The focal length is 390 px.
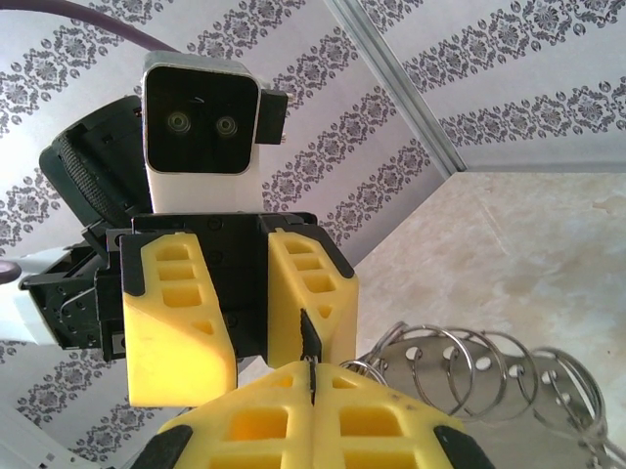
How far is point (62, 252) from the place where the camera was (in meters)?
0.288

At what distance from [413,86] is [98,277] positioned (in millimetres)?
743

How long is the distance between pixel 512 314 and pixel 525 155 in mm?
351

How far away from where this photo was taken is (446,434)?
61mm

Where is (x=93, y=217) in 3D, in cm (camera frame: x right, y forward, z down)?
(-13.4, 23.2, -1.3)

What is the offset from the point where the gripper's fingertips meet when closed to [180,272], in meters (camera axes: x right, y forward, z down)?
(-0.044, 0.032, -0.024)

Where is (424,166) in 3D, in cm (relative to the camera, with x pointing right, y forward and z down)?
(23.9, 83.0, -15.6)

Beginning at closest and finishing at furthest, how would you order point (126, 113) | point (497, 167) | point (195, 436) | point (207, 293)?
point (195, 436) < point (207, 293) < point (126, 113) < point (497, 167)

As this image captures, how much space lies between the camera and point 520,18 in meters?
0.482

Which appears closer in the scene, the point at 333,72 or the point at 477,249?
the point at 477,249

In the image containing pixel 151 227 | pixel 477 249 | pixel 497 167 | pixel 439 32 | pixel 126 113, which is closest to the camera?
pixel 151 227

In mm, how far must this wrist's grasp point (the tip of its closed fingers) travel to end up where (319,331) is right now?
20

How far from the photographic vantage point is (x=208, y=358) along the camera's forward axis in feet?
0.326

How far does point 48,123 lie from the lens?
63.4cm

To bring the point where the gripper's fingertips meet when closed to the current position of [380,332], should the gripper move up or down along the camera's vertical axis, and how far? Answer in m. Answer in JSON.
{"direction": "down", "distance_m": 0.099}

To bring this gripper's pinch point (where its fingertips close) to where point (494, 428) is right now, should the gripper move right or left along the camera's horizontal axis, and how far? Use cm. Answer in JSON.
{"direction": "right", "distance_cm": 14.0}

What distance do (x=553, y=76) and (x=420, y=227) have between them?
311 millimetres

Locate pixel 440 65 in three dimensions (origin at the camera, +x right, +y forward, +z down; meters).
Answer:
(0.220, 0.659, -0.298)

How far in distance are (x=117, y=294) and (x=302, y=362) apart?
103mm

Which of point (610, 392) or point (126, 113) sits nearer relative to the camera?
point (126, 113)

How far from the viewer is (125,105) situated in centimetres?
21.4

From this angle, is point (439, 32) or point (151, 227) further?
point (439, 32)

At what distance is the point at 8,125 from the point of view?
2.034 feet

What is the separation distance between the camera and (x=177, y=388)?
0.104 meters

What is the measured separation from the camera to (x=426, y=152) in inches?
32.52

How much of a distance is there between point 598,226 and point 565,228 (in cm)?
3.6

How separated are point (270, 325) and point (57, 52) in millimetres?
699
